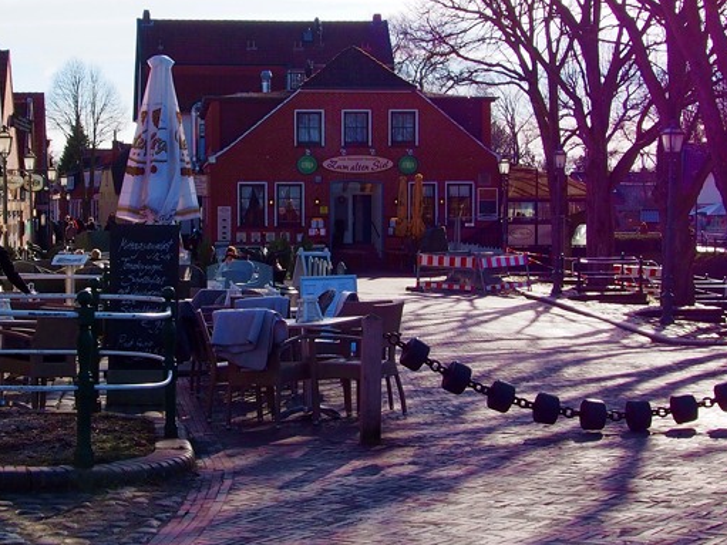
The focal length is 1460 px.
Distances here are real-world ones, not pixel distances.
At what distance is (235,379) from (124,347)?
2087mm

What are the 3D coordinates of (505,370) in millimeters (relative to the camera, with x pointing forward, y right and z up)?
(15921, 1532, -1059)

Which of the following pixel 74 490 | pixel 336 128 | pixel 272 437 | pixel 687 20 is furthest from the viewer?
pixel 336 128

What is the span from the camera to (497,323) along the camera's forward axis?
24.1 metres

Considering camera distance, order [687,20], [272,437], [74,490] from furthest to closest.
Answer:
1. [687,20]
2. [272,437]
3. [74,490]

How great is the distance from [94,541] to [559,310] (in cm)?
2197

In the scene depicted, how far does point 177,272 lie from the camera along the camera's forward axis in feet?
45.8

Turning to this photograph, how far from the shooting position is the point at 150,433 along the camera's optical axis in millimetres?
9945

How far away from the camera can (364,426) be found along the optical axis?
34.3 ft

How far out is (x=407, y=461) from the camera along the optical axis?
31.5ft

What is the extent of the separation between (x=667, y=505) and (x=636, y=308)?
69.0 ft

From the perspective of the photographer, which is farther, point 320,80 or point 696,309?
point 320,80

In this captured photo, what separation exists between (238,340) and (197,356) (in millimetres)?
2986

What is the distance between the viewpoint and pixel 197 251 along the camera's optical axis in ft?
79.8

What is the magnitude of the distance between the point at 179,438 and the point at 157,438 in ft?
0.59

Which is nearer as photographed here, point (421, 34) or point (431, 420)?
point (431, 420)

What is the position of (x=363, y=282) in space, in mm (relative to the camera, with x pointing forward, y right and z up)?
(40219, -13, -269)

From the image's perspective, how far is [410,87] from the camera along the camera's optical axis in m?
58.2

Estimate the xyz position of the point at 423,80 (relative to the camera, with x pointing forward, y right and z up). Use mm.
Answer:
(51749, 2108, 6826)

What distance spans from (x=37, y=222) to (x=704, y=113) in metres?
39.5

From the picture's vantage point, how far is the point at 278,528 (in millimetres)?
7408

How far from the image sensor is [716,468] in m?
9.33

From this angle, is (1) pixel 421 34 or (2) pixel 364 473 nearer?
(2) pixel 364 473
